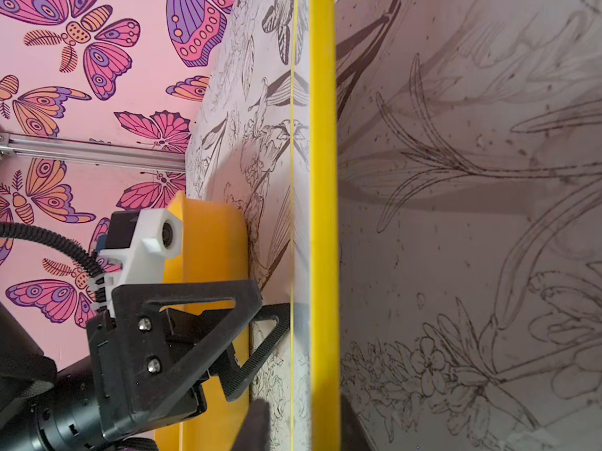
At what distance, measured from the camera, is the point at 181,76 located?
0.627 metres

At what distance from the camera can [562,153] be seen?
115 mm

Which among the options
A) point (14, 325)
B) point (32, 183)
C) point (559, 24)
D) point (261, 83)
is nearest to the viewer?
point (559, 24)

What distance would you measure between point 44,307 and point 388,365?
728 millimetres

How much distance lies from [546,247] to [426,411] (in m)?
0.087

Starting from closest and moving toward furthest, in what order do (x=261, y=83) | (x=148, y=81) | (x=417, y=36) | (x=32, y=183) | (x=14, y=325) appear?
(x=417, y=36)
(x=14, y=325)
(x=261, y=83)
(x=148, y=81)
(x=32, y=183)

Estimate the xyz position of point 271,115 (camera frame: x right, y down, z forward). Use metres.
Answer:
(-0.029, -0.100, 0.344)

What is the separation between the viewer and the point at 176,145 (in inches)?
32.41

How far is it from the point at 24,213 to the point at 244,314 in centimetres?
73.5

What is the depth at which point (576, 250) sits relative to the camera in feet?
0.364

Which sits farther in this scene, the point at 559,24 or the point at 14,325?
the point at 14,325

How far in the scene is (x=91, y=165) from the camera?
790mm

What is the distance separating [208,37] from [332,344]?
586 millimetres

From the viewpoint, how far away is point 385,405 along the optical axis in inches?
7.36

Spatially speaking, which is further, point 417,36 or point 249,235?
point 249,235

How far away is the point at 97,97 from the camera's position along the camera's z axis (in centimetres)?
65.5

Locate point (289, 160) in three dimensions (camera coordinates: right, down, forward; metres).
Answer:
(-0.010, -0.052, 0.303)

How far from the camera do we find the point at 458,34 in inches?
5.94

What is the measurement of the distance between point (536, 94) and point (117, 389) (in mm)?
221

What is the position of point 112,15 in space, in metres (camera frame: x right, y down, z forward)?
(-0.273, -0.284, 0.506)

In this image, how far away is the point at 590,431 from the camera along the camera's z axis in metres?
0.107

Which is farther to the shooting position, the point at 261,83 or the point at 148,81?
the point at 148,81

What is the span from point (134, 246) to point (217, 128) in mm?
325
